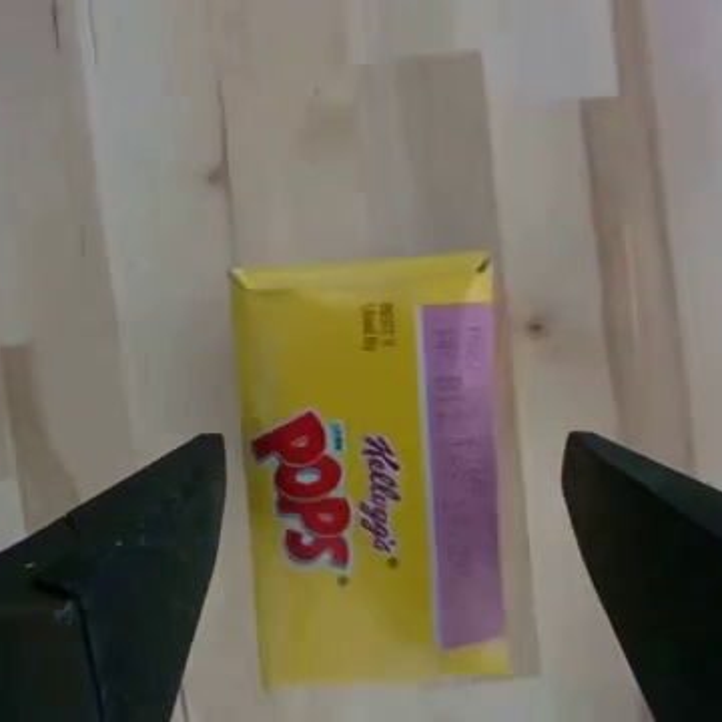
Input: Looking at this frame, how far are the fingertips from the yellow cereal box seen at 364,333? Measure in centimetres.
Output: I estimate 2.6 cm.
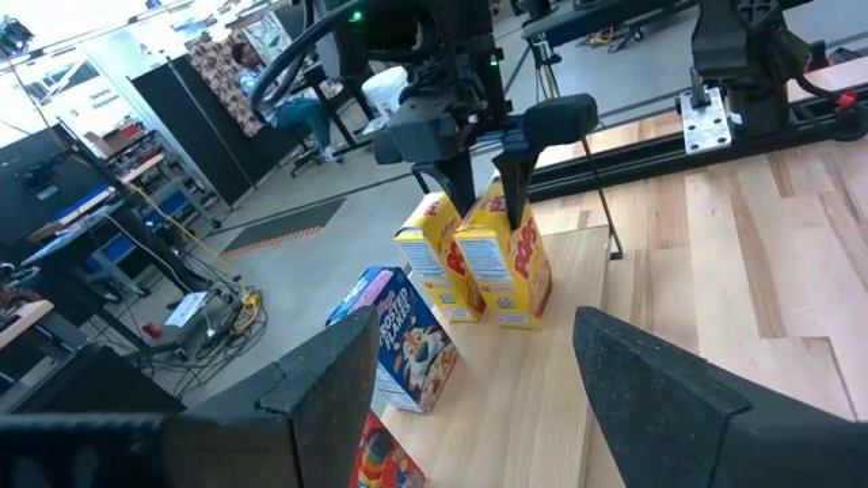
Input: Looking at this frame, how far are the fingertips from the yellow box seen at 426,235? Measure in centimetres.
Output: I estimate 30.2 cm.
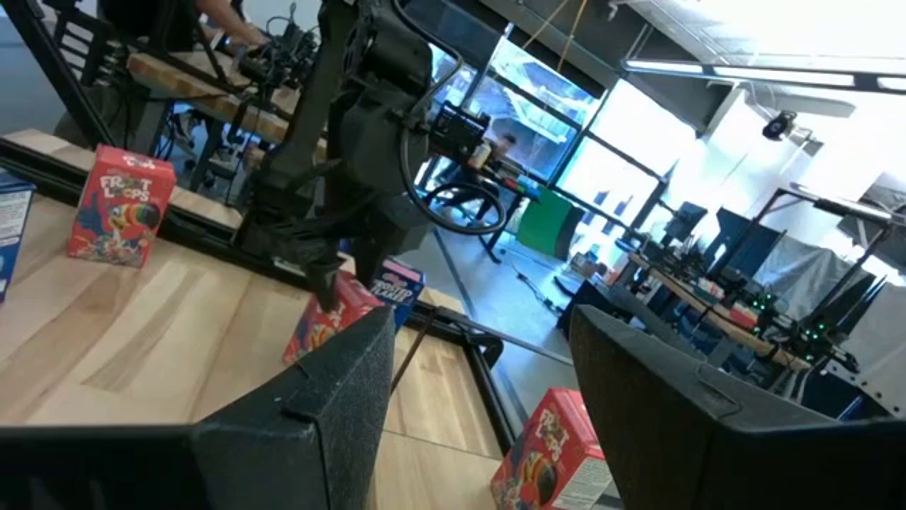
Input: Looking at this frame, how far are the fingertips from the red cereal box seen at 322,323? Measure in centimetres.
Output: I estimate 40.7 cm.
